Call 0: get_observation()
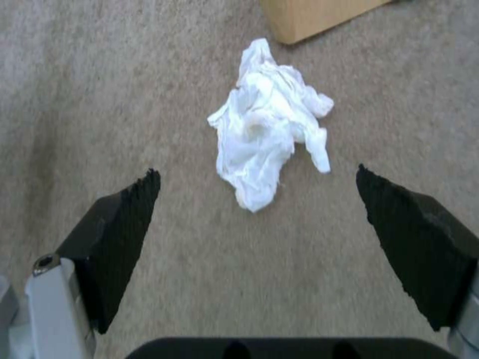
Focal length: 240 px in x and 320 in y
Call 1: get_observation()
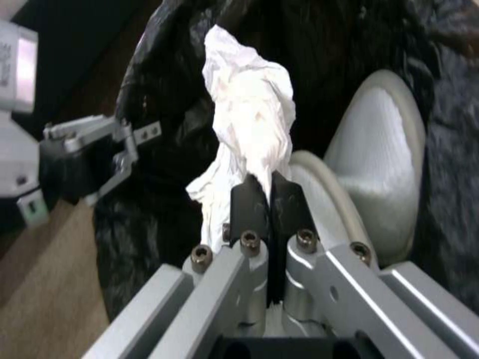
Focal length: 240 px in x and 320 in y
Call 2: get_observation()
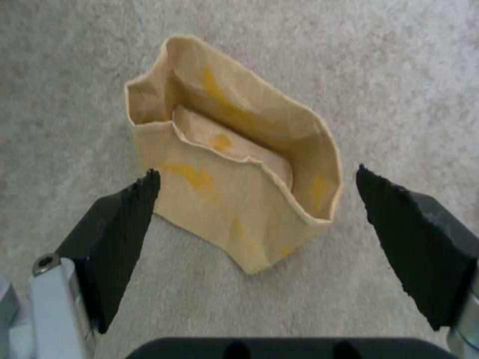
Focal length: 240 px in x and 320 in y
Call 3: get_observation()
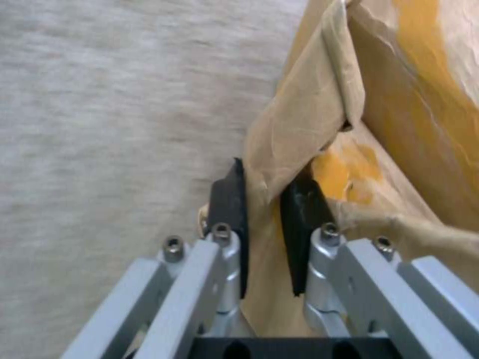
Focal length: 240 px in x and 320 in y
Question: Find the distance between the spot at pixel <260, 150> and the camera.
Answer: Roughly 11 centimetres from the viewpoint.

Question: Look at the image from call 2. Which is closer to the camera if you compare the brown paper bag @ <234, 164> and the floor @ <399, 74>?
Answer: Going with the brown paper bag.

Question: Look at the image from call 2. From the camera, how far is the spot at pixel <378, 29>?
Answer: Approximately 30 centimetres.

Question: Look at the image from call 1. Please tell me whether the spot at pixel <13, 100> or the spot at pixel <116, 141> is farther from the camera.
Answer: The spot at pixel <116, 141>.

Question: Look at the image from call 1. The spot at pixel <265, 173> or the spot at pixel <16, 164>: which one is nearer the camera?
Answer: Should be the spot at pixel <265, 173>.

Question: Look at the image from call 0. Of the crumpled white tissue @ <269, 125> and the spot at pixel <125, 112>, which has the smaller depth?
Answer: The crumpled white tissue @ <269, 125> is closest.

